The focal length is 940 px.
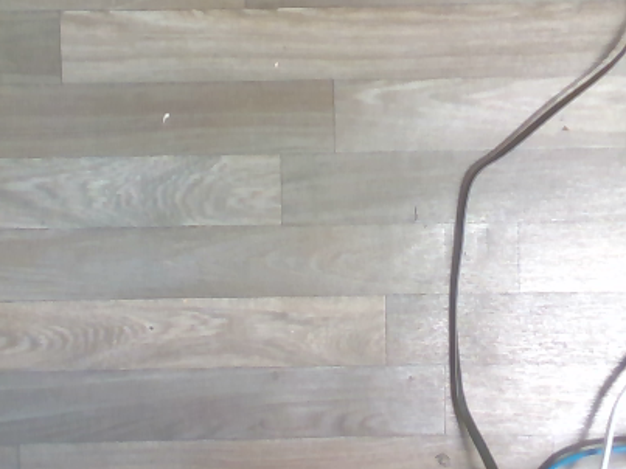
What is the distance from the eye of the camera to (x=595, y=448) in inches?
35.97

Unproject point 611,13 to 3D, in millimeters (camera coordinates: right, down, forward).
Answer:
(269, -201, 865)

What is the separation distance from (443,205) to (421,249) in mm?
45

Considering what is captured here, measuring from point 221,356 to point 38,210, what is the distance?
0.218 meters

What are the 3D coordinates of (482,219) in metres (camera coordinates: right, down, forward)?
(0.156, -0.014, 0.884)

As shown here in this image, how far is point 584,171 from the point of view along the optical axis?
0.883 metres

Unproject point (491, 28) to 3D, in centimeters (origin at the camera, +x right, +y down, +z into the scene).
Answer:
(16.2, -18.8, 86.1)

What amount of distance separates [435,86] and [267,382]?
1.041 feet

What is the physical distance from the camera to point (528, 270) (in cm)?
89.2

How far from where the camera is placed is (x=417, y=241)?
88.3cm

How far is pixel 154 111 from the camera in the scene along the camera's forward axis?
2.802 feet

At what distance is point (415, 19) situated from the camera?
0.856 m

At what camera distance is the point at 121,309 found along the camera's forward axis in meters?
0.877

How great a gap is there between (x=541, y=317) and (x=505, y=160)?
0.150 metres

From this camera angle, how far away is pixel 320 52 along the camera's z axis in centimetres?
85.5

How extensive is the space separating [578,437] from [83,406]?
1.523 ft

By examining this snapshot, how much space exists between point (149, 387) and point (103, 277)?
4.45 inches

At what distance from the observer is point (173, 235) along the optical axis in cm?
87.1
